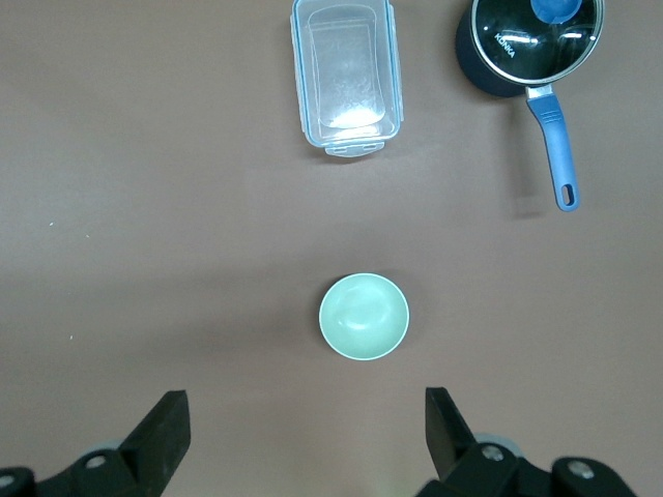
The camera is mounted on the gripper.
Input: Looking at this photo, what's the depth of the green bowl at x=365, y=313?
Output: 0.642 m
Input: The green bowl at x=365, y=313: how wide?
Output: 0.138 m
